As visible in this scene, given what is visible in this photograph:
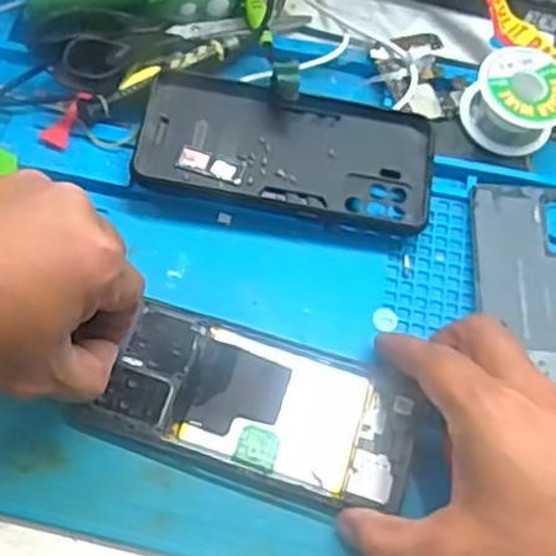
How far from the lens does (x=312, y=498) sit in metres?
0.352

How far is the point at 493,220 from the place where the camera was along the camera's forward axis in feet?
1.462

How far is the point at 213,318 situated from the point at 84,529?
0.122 meters

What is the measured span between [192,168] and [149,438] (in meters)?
0.153

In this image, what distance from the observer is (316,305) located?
41.4 centimetres

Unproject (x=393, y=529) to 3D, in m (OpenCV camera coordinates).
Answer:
(0.045, 0.101, 0.312)

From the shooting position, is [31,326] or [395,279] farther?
[395,279]

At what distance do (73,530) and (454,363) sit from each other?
0.185 metres

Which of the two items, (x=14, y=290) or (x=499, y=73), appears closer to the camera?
(x=14, y=290)

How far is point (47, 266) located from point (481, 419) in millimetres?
172

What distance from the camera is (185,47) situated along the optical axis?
0.463 m

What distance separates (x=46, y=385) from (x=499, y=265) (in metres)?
0.252

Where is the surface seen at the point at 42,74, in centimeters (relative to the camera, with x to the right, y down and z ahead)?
(-14.2, -12.2, 45.5)

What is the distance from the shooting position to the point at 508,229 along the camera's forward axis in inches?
17.44

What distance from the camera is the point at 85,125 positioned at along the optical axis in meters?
0.439

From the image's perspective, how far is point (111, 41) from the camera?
17.46 inches

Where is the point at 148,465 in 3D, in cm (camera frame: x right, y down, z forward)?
(-6.1, 8.9, 35.7)

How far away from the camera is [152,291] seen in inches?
15.66

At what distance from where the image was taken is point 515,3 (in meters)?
0.525

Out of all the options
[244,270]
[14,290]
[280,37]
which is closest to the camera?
[14,290]

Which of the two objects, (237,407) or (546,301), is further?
(546,301)

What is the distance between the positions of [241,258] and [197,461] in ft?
0.391

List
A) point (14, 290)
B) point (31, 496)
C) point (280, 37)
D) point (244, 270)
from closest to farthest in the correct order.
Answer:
1. point (14, 290)
2. point (31, 496)
3. point (244, 270)
4. point (280, 37)
